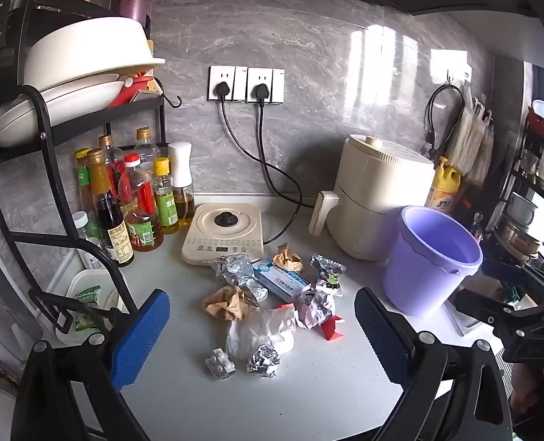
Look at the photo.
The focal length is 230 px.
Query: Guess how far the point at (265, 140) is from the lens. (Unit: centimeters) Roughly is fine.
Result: Approximately 57 centimeters
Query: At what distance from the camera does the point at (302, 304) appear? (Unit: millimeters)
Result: Approximately 362 millimeters
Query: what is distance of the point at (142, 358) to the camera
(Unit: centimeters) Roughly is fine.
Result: Approximately 7 centimeters
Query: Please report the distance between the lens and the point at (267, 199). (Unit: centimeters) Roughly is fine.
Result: Approximately 64 centimeters
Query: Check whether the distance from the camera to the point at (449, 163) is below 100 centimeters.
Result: Yes
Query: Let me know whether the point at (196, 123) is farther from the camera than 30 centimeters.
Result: Yes
